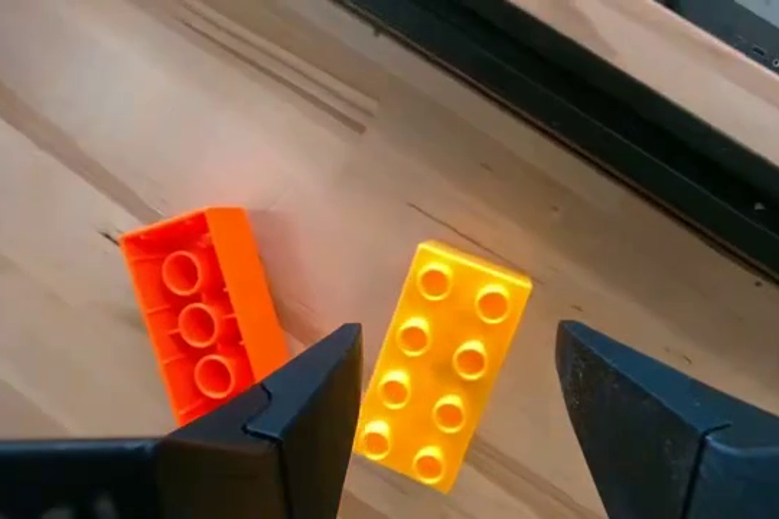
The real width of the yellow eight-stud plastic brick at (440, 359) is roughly 3.2cm.
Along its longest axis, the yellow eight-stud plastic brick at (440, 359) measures 6.3cm.
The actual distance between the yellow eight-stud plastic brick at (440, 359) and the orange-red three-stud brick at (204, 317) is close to 7.2cm.
